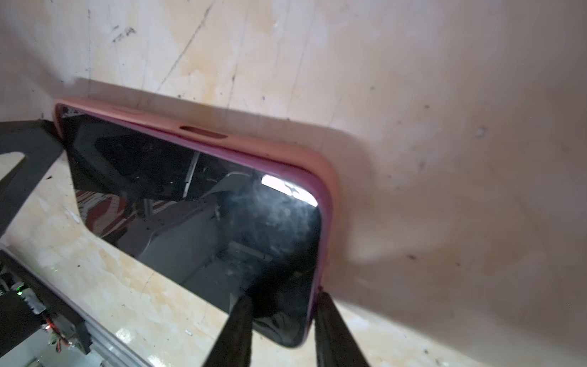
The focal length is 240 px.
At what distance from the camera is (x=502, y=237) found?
6.8cm

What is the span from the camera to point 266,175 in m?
0.07

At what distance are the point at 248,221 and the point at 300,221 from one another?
20 millimetres

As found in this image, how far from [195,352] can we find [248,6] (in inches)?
8.50

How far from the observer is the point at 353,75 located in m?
0.07

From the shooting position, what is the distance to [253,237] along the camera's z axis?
8.6 centimetres

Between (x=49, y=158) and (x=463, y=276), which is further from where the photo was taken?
(x=49, y=158)

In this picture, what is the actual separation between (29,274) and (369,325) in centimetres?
44.2

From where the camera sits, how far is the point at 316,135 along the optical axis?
0.253 ft

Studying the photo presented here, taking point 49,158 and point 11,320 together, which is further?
point 11,320

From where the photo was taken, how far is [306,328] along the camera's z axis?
0.09 meters

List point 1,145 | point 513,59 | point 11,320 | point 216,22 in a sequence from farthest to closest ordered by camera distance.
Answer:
point 11,320, point 1,145, point 216,22, point 513,59

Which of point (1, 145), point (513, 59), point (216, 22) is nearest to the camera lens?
point (513, 59)

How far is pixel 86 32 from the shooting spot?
3.96 inches

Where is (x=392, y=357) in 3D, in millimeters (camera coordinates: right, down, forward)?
(40, 67, 102)

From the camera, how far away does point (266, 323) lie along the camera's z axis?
98 millimetres

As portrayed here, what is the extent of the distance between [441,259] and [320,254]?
0.04 metres

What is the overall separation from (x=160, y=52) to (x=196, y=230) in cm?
6.7

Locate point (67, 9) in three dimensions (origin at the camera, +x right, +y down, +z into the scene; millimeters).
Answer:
(-101, -72, 100)

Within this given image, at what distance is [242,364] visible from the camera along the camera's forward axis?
0.08m

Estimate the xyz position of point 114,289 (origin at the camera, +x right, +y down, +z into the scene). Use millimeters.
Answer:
(-158, 87, 206)

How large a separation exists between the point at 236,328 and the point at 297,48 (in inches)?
3.21
